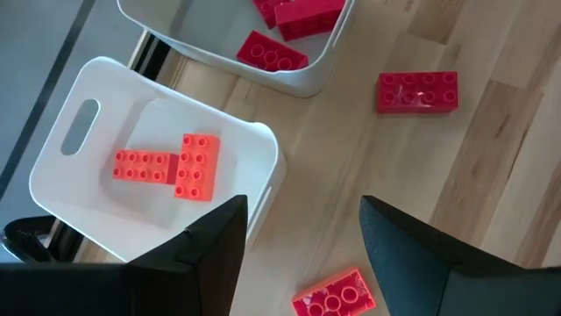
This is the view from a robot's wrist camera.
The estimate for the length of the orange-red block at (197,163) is 6 centimeters.
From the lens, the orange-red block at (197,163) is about 27 centimeters away.
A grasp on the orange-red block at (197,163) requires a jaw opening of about 4 centimeters.
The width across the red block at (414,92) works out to 3 centimeters.
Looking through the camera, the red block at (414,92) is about 24 centimeters away.
